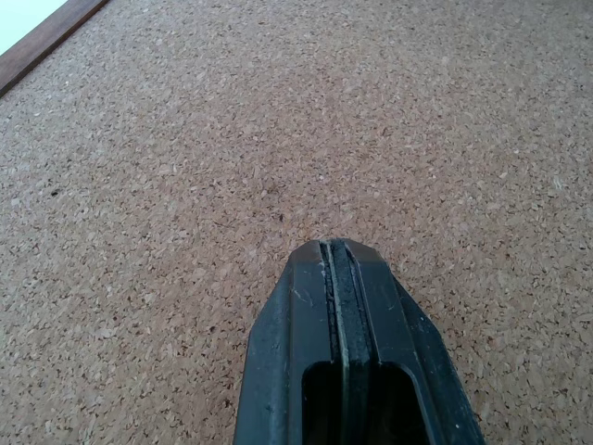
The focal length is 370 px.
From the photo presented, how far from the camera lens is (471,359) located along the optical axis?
0.306 ft

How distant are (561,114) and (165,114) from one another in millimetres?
149

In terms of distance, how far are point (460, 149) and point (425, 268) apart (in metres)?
0.05

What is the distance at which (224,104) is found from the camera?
0.14 metres

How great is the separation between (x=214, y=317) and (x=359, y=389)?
0.174 feet

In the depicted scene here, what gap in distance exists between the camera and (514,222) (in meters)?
0.11

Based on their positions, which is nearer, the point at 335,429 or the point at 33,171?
the point at 335,429

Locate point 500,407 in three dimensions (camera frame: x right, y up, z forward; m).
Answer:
(0.049, -0.044, 0.087)

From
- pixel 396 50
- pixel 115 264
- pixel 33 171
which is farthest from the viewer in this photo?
pixel 396 50

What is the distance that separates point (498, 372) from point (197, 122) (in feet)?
0.41

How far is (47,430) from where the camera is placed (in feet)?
0.29

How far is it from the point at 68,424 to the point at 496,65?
0.620 feet

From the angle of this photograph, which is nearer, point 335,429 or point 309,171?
point 335,429

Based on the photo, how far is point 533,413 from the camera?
0.284ft

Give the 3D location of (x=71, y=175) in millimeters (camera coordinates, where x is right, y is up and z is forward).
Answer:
(-80, 17, 130)

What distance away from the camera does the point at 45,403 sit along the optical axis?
9.3cm

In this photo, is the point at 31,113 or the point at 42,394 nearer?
the point at 42,394

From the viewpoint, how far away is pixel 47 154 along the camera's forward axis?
0.447 feet

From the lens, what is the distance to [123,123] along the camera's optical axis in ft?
0.47

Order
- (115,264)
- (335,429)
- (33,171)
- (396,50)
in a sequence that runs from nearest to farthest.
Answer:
(335,429) < (115,264) < (33,171) < (396,50)

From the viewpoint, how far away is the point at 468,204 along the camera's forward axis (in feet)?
0.38

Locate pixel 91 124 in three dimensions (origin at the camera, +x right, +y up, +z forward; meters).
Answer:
(-0.080, 0.039, 0.143)
